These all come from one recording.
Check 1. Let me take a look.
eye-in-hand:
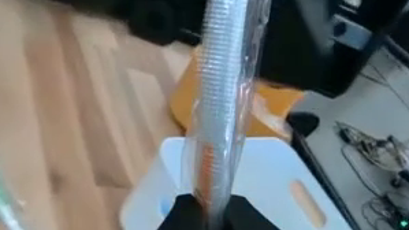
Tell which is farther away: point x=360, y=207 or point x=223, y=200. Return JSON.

{"estimate": "point x=360, y=207"}

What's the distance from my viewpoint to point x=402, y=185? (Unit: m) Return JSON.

{"estimate_m": 3.516}

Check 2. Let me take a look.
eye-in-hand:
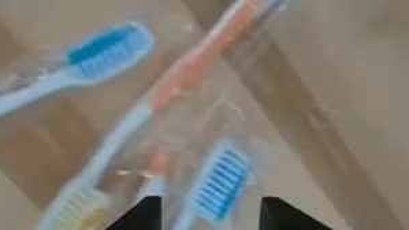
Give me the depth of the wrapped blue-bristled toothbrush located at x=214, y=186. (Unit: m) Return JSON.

{"estimate_m": 0.174}

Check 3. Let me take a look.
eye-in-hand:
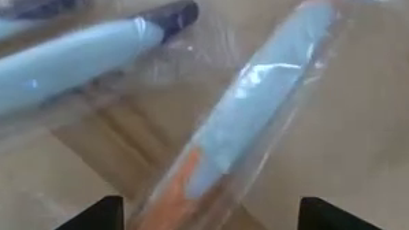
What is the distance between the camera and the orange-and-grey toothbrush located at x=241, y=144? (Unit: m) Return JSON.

{"estimate_m": 0.118}

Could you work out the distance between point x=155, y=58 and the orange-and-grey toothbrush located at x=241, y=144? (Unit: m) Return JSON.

{"estimate_m": 0.032}

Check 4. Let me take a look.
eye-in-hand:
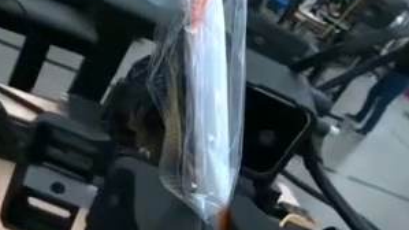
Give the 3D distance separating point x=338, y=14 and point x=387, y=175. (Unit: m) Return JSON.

{"estimate_m": 1.757}

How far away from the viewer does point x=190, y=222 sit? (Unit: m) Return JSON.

{"estimate_m": 0.088}

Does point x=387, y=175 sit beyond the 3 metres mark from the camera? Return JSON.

{"estimate": true}

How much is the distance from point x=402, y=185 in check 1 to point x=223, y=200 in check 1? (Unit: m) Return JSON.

{"estimate_m": 3.776}

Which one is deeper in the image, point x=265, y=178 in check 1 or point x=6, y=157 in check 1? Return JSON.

{"estimate": "point x=265, y=178 in check 1"}

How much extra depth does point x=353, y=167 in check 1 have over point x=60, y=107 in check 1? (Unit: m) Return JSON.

{"estimate_m": 2.791}

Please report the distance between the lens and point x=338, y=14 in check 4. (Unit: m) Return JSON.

{"estimate_m": 4.900}

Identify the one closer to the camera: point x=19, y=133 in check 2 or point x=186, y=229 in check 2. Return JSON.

{"estimate": "point x=19, y=133 in check 2"}

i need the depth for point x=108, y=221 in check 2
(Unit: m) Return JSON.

{"estimate_m": 0.168}

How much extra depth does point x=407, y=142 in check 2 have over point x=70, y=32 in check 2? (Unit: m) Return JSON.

{"estimate_m": 0.047}

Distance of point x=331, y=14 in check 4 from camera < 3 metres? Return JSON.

{"estimate": false}

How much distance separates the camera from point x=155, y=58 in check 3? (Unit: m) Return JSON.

{"estimate_m": 0.116}

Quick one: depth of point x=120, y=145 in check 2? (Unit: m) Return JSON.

{"estimate_m": 0.164}

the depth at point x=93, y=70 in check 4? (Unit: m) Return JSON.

{"estimate_m": 0.917}

